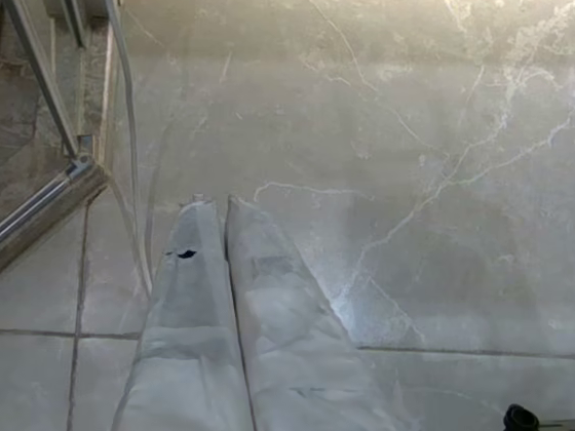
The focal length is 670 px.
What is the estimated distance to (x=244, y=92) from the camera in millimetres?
764

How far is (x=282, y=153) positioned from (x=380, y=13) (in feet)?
0.694

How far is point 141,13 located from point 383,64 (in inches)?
11.20

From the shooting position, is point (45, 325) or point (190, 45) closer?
point (45, 325)

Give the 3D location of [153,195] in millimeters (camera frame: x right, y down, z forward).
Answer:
(-147, -21, 711)

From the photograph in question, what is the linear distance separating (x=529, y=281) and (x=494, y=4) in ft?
1.080

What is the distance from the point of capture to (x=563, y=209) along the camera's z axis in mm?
782

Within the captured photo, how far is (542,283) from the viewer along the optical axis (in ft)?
2.467

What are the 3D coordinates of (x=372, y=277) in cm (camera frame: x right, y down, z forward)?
(8.4, 6.7, 72.4)

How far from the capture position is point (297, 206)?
734 mm

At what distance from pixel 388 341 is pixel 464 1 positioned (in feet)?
1.356

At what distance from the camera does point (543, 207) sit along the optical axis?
0.778 metres

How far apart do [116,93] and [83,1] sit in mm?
103

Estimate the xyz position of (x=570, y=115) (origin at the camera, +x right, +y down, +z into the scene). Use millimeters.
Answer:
(305, -108, 818)

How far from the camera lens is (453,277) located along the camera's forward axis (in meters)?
0.738

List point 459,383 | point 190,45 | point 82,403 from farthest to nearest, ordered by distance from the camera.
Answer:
point 190,45
point 459,383
point 82,403

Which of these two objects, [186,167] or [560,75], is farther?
[560,75]

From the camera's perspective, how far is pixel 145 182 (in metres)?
0.714

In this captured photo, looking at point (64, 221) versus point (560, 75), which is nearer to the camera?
point (64, 221)

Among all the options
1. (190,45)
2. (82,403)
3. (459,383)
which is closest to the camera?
(82,403)

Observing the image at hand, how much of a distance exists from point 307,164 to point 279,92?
91 millimetres

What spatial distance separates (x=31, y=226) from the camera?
64.9 cm

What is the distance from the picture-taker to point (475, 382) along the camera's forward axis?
708 mm
